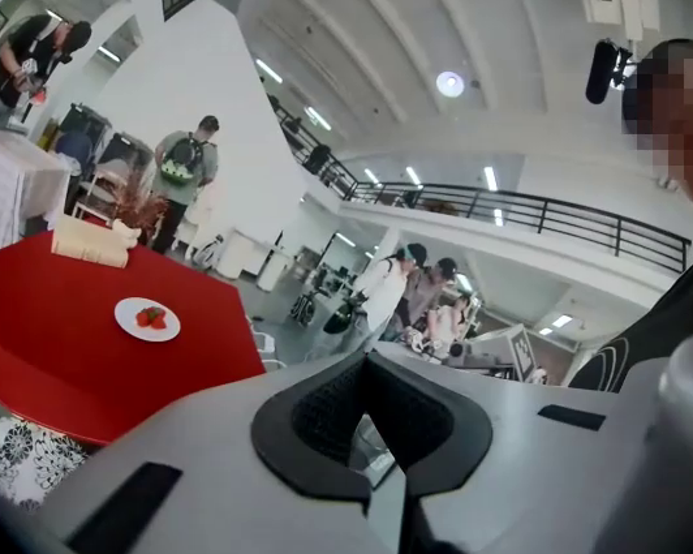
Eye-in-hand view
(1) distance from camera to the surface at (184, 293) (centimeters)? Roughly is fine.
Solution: Roughly 54 centimeters.
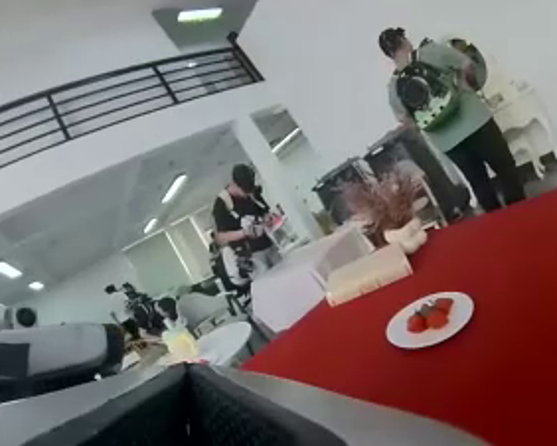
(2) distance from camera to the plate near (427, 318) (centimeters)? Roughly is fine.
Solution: Roughly 48 centimeters.
